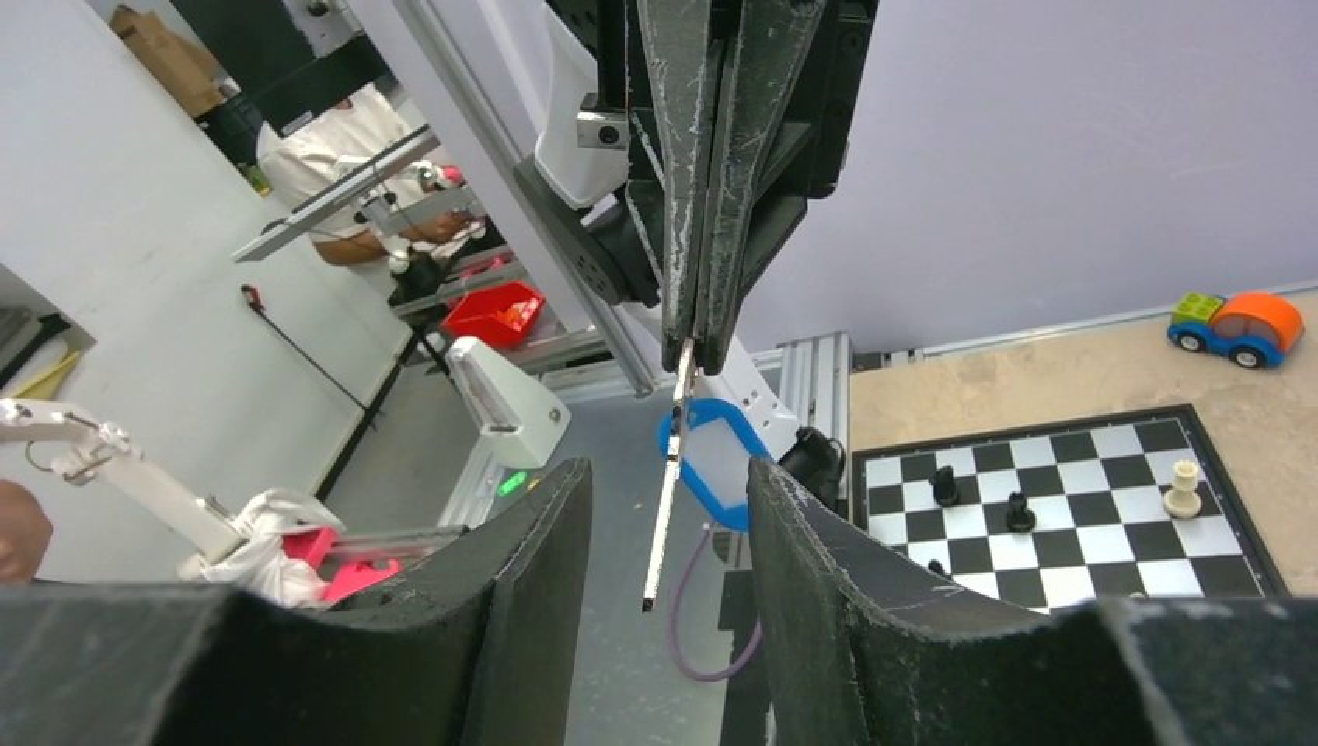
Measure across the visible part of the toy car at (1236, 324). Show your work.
Physical span: about 6.3 cm
Opposite edges: (1227, 357), (1246, 293)
Span in pixels = sqrt((1246 - 1227)^2 + (357 - 293)^2) = 67 px
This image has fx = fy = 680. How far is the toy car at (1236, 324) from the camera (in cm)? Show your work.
Depth = focal length * physical span / span in pixels = 680 * 6.3 / 67 = 63.9 cm
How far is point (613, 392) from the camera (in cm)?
102.9
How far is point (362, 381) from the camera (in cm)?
297.1
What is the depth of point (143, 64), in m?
2.38
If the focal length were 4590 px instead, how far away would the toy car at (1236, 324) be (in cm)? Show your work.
Depth = focal length * physical span / span in pixels = 4590 * 6.3 / 67 = 431.6 cm
